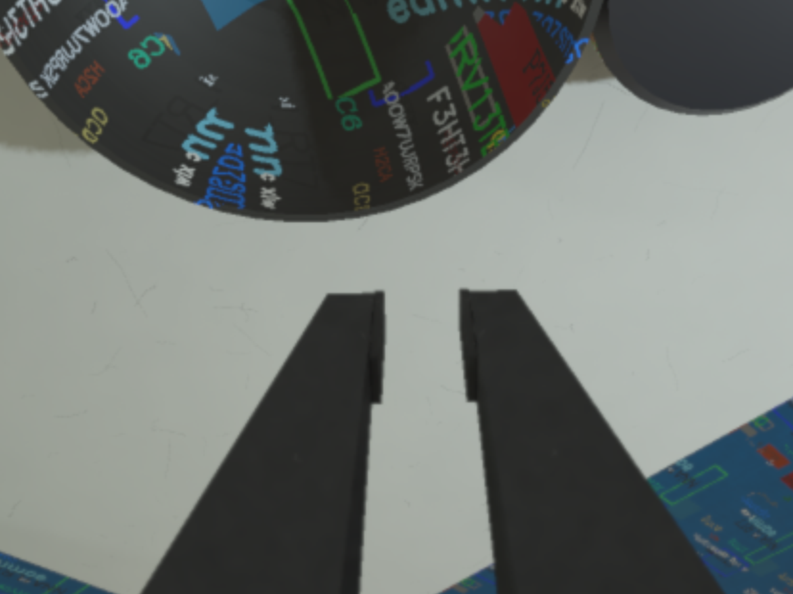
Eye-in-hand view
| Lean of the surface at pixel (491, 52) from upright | 29° |
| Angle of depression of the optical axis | 48° |
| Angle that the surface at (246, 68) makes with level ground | 43° |
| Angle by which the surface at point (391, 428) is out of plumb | 90° |
